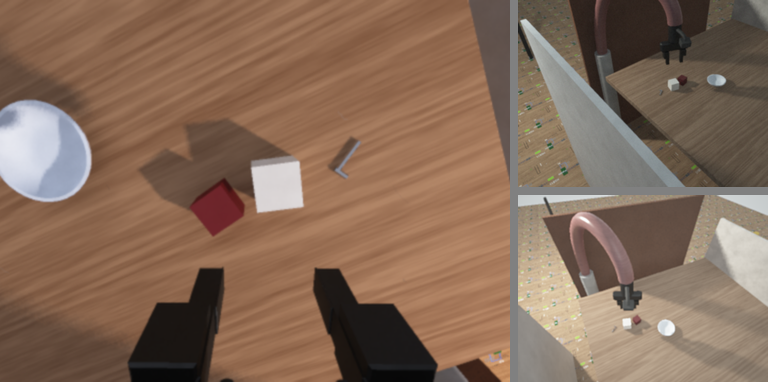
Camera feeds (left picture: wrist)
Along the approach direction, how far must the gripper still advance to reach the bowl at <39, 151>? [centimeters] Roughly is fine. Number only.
11
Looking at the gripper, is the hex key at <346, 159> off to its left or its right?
right
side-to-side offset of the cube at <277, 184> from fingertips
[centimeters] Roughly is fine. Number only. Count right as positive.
+1
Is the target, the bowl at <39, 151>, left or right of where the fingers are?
left
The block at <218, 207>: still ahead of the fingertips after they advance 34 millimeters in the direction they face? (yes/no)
Yes.
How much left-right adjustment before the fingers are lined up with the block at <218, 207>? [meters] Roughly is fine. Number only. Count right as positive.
-0.04
